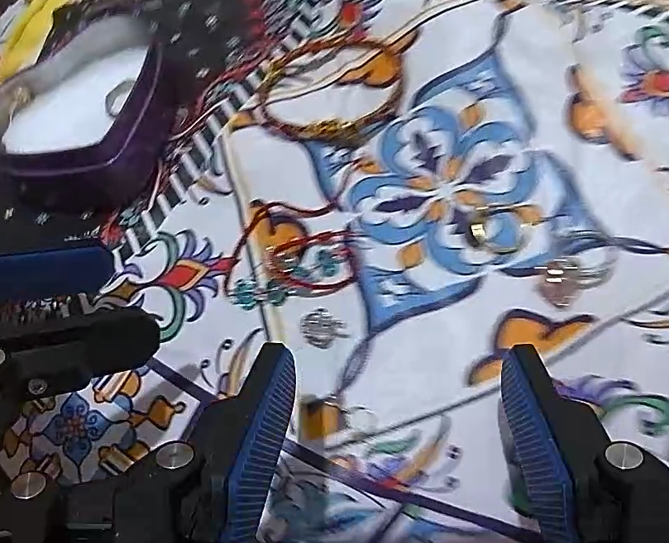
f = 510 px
The image puts the box seen at column 77, row 125 at a depth of 201 millimetres.
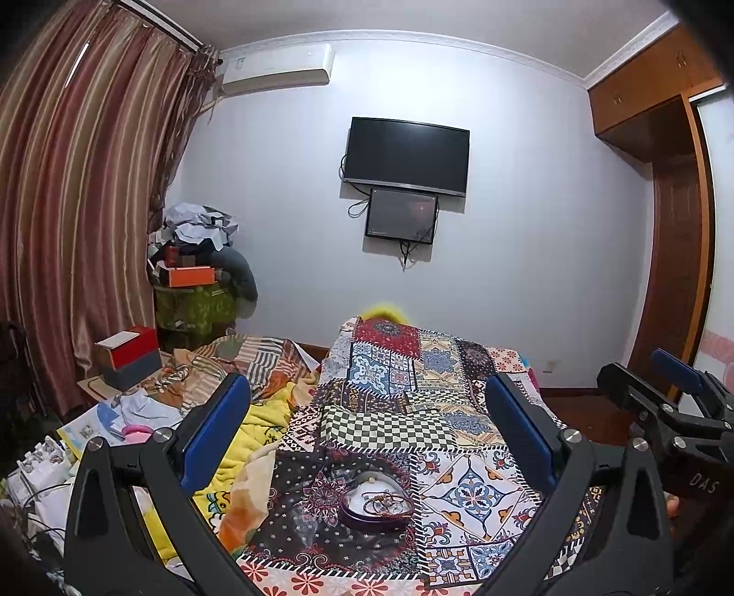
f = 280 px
The image puts the box seen at column 376, row 504 at a depth of 317 millimetres.
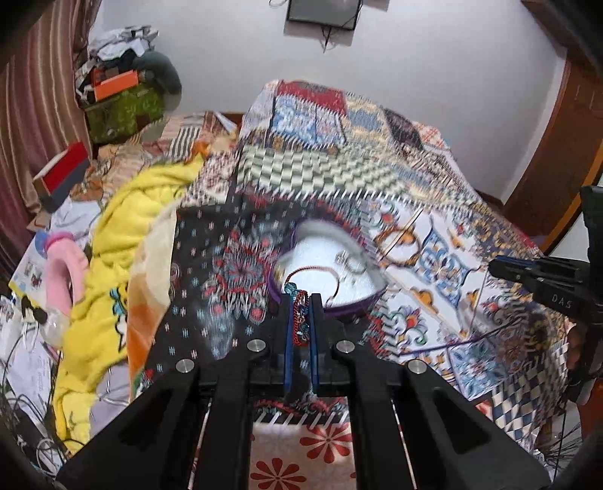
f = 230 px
The image puts the point at column 143, row 258 at a depth of 248 millimetres.
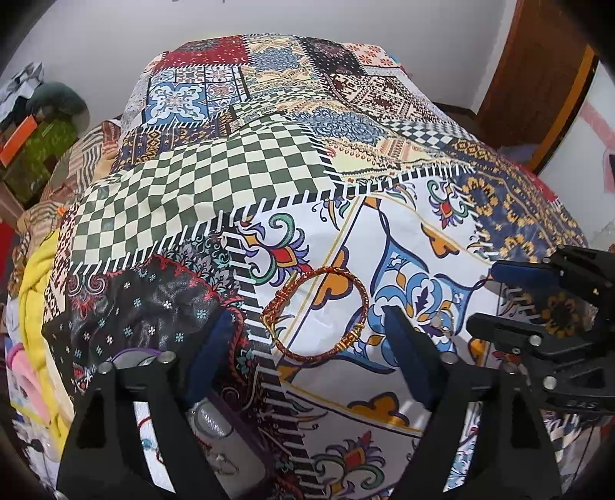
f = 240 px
The image puts the point at column 316, row 288 at a depth of 147 millimetres.
